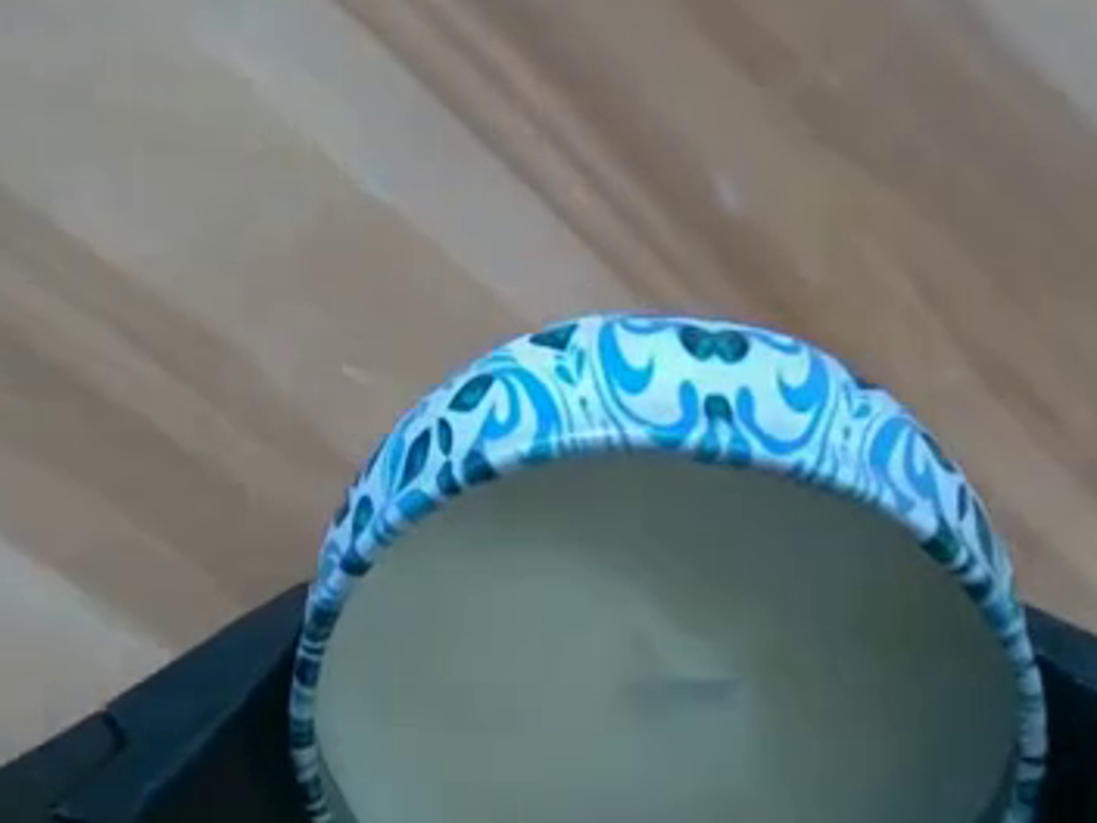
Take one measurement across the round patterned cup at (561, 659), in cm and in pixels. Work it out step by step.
True size ≈ 5.6 cm
Edges: (297, 659), (1033, 659)
Size in the image = 1033 − 297 = 736 px
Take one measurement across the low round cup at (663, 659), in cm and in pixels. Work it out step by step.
True size ≈ 5.6 cm
Edges: (297, 659), (1033, 659)
Size in the image = 1033 − 297 = 736 px
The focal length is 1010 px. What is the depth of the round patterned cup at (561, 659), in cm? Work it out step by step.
Depth = focal length × true size ÷ size in the image = 1010 × 5.6 ÷ 736 = 7.7 cm
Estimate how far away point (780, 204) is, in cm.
15.0
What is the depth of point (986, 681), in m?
0.078
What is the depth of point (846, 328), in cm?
15.7
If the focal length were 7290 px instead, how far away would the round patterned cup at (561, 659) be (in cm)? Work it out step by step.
Depth = focal length × true size ÷ size in the image = 7290 × 5.6 ÷ 736 = 55.5 cm
